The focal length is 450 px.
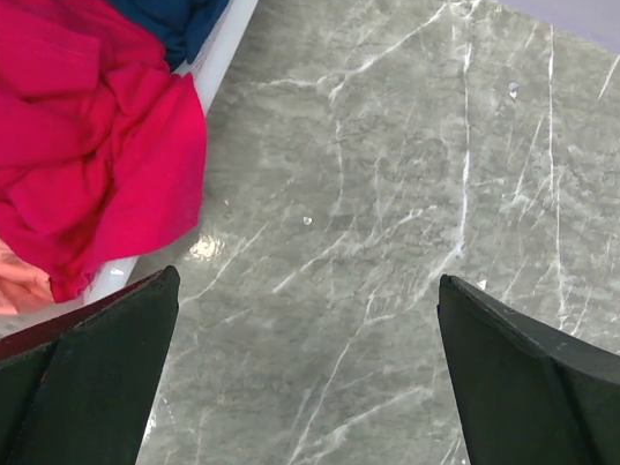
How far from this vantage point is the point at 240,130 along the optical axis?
379 millimetres

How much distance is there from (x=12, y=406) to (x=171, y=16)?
316 millimetres

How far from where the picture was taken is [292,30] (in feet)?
1.30

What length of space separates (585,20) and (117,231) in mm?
496

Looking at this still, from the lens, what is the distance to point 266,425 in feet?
1.19

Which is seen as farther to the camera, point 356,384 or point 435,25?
point 435,25

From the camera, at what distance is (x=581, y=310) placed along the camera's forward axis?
0.44 meters

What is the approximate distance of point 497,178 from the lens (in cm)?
43.3

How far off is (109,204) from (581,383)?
249 mm

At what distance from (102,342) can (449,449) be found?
0.38 meters

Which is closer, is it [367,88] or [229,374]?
[229,374]

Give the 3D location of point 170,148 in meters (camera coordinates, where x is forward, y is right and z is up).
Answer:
(0.259, -0.079, 0.048)

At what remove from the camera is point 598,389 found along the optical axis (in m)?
0.06

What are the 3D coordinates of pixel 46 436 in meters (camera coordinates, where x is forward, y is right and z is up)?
(0.083, -0.048, -0.037)

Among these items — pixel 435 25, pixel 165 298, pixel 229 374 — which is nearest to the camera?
pixel 165 298

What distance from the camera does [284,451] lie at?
14.30 inches

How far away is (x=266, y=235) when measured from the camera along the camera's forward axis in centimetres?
37.6

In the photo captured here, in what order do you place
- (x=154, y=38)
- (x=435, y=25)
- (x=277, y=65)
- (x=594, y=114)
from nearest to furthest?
(x=154, y=38) < (x=277, y=65) < (x=435, y=25) < (x=594, y=114)

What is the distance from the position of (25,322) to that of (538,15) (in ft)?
1.75

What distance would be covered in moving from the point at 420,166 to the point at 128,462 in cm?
35.4

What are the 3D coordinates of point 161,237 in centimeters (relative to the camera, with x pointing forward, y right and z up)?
(25.8, -8.4, -0.3)

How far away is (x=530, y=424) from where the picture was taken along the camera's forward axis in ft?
0.27

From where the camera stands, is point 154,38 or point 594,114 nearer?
point 154,38
